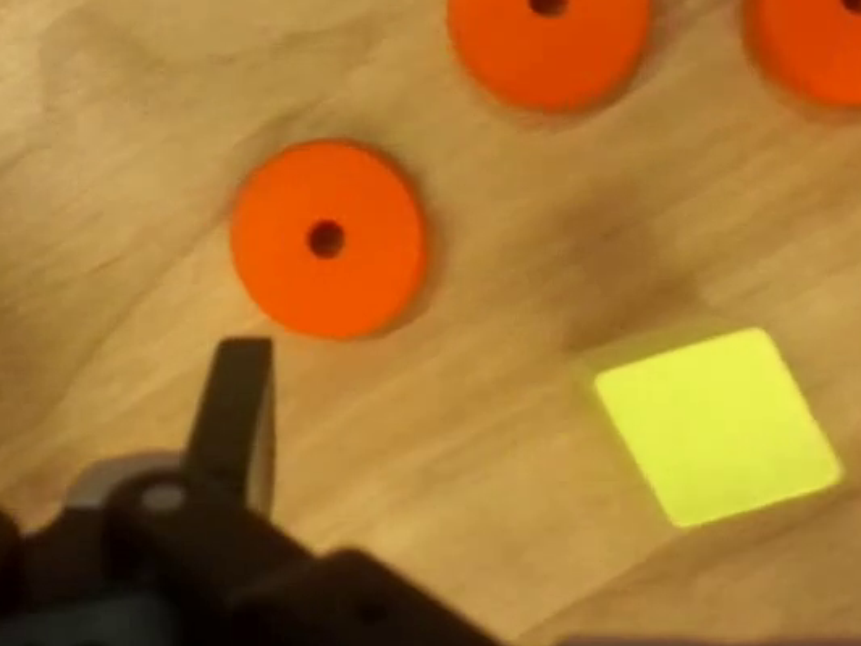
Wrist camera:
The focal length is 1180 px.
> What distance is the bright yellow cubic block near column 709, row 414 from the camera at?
about 19.0 centimetres
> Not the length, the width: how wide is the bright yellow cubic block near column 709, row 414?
about 2.9 centimetres
